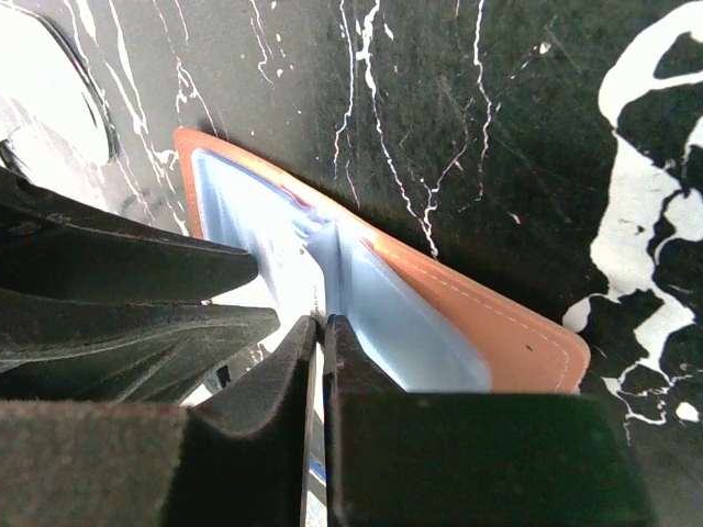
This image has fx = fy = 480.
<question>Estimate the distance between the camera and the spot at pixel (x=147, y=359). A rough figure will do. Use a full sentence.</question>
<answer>The spot at pixel (x=147, y=359) has a depth from the camera of 15 cm.</answer>
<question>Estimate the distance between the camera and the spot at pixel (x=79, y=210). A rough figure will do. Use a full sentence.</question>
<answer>The spot at pixel (x=79, y=210) has a depth from the camera of 15 cm.</answer>
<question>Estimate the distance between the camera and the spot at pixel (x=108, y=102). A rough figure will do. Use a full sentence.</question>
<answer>The spot at pixel (x=108, y=102) has a depth from the camera of 23 cm.</answer>
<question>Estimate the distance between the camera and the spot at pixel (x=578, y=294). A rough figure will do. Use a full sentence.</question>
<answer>The spot at pixel (x=578, y=294) has a depth from the camera of 10 cm.</answer>
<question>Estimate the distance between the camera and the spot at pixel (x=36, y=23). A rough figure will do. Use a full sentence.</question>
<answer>The spot at pixel (x=36, y=23) has a depth from the camera of 24 cm.</answer>
